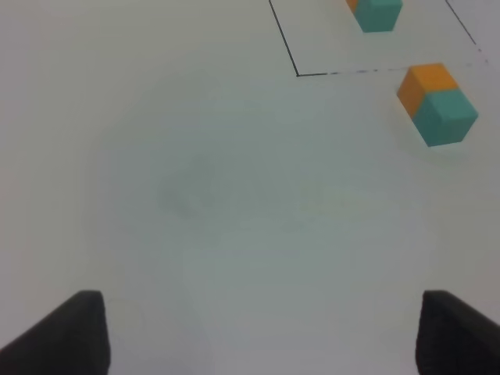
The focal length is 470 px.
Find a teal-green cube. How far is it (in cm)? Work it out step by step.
Position in the image: (445, 116)
Opposite edges: (430, 92), (460, 141)
Apparent size = √((460 - 430)² + (141 - 92)²) = 57 px
Physical size ≈ 6.1 cm
Depth = focal length · physical size / apparent size = 470 · 6.1 / 57 = 50.3 cm
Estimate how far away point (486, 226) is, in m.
0.432
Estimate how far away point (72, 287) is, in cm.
35.9
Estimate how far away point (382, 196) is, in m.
0.441
